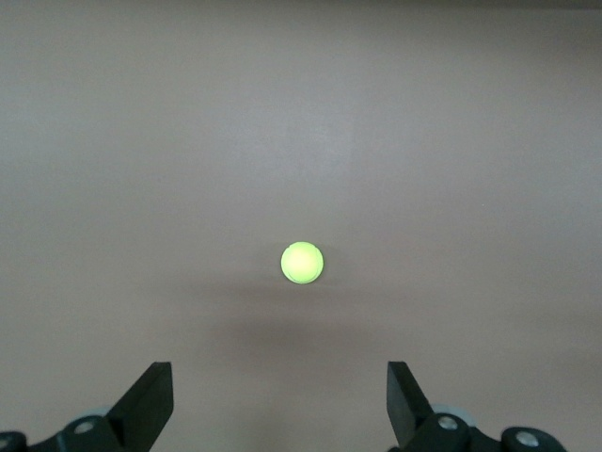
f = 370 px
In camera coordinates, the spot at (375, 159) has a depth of 23.4 inches.
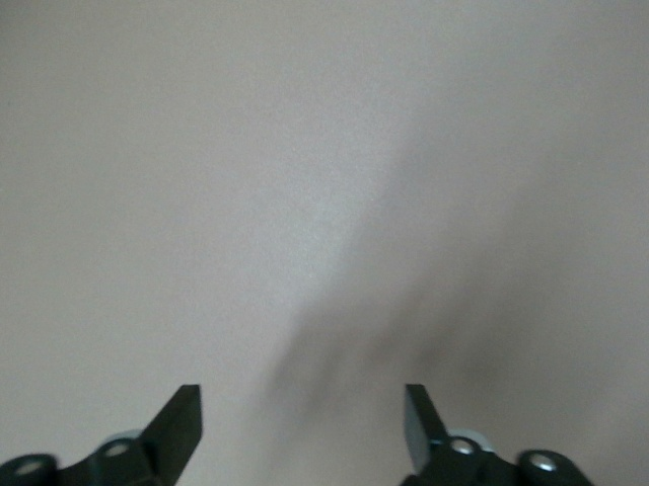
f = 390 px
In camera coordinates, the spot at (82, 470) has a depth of 4.2 inches.
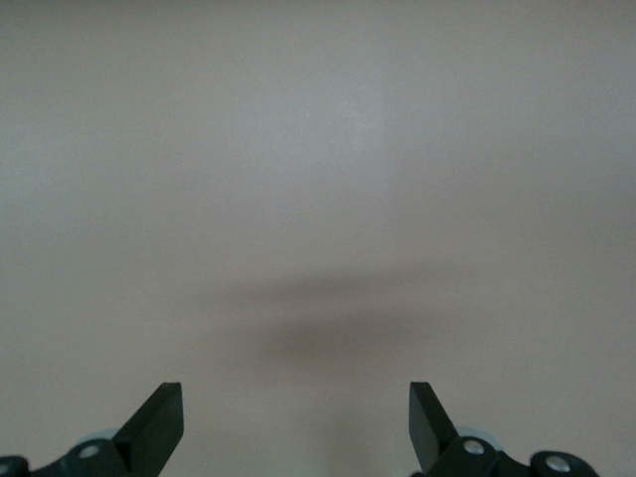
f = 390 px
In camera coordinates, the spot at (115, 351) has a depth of 25.0 inches.
